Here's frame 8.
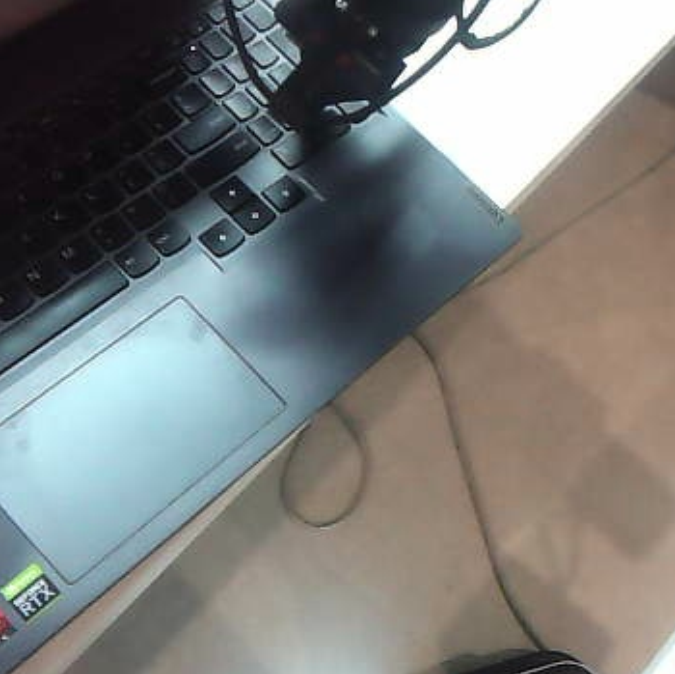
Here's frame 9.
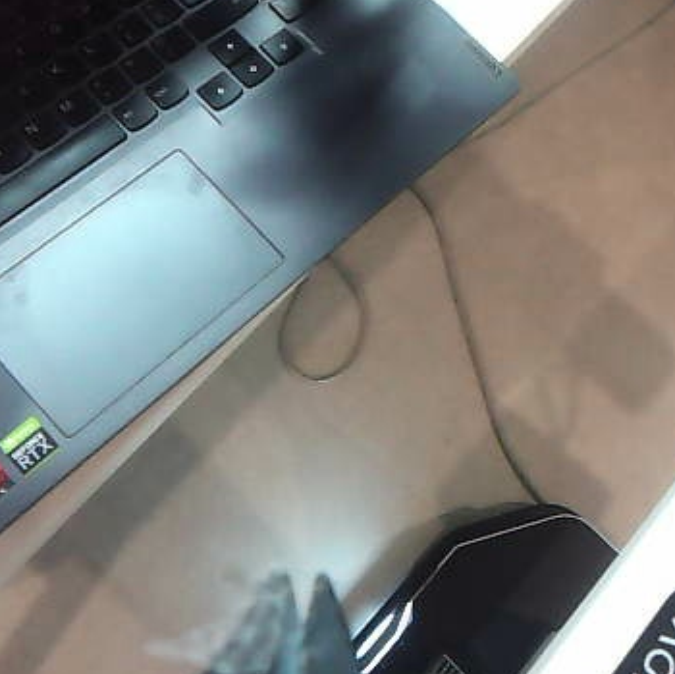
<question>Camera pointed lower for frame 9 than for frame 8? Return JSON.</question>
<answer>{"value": "yes"}</answer>
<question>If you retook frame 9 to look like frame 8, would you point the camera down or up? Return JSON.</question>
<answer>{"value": "up"}</answer>
